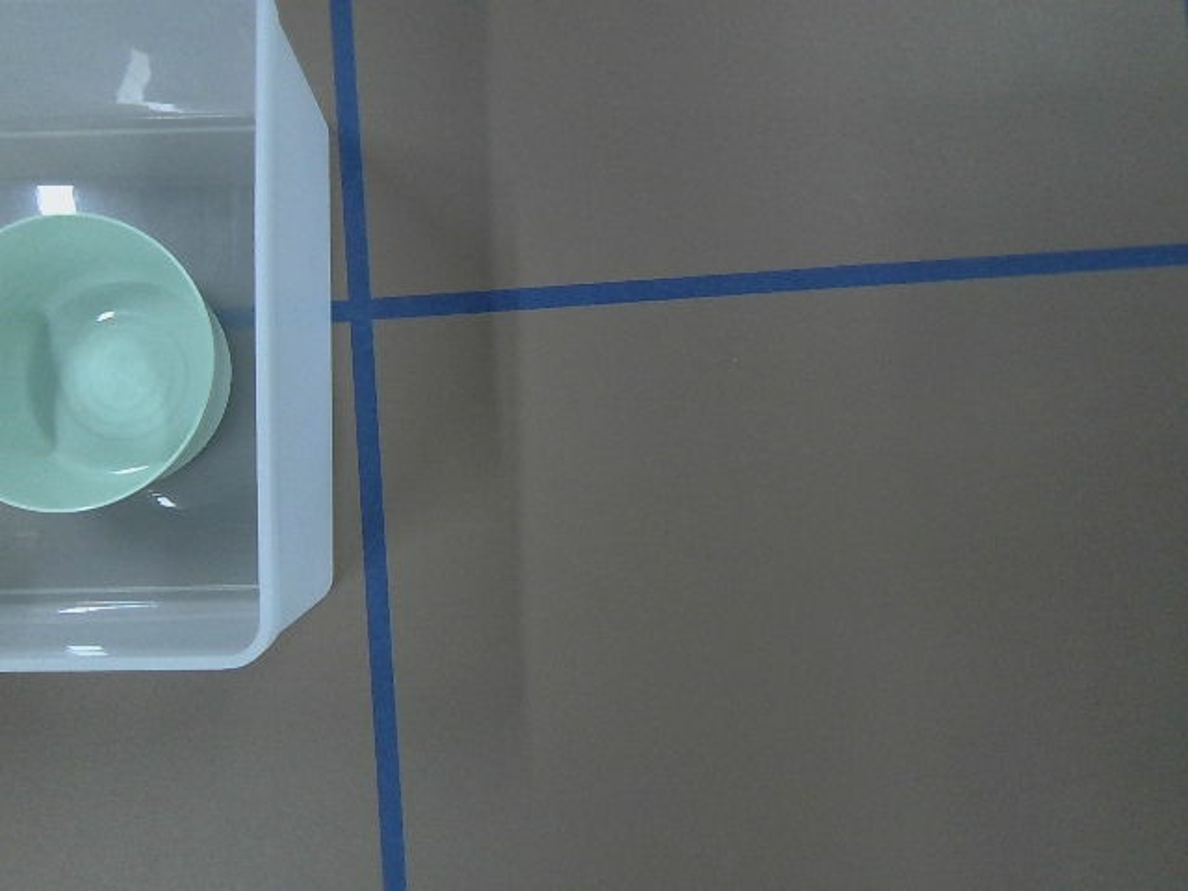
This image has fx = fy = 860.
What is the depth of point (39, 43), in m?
0.330
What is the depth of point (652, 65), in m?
0.392
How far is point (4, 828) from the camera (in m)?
0.372
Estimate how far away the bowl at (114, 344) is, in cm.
36.7
